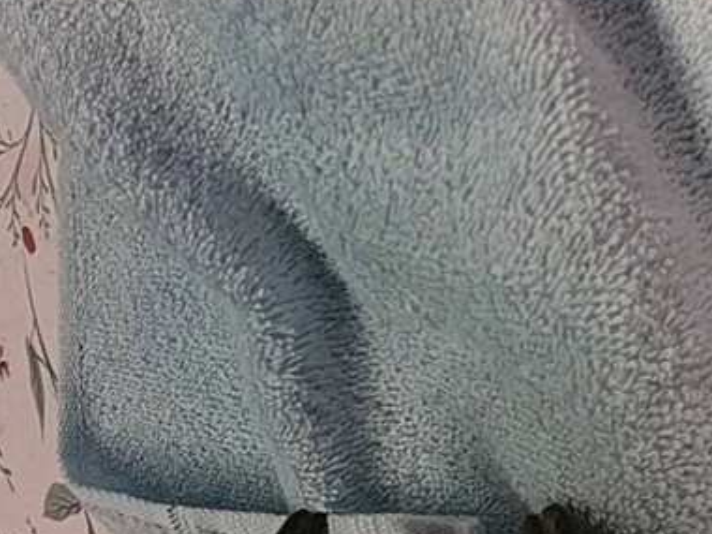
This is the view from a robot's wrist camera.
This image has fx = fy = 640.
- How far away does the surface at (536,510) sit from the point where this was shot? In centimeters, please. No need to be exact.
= 10
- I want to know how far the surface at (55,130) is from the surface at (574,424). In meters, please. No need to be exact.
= 0.11
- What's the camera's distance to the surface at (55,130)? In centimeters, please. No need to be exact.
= 11
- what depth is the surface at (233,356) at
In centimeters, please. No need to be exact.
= 13
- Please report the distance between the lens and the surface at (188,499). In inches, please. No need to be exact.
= 5
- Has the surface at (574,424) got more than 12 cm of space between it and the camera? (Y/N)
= N
